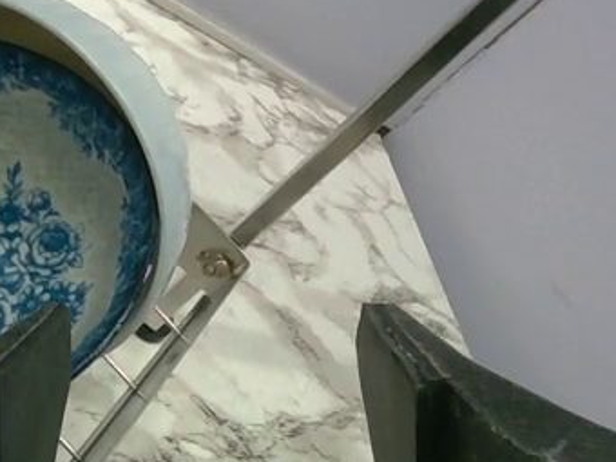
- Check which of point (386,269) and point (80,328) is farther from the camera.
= point (386,269)
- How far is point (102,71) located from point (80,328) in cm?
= 7.0
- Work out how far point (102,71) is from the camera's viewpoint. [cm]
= 17.5
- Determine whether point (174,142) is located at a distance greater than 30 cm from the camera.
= Nope.
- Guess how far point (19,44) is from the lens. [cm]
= 19.5
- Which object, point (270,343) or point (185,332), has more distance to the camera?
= point (270,343)
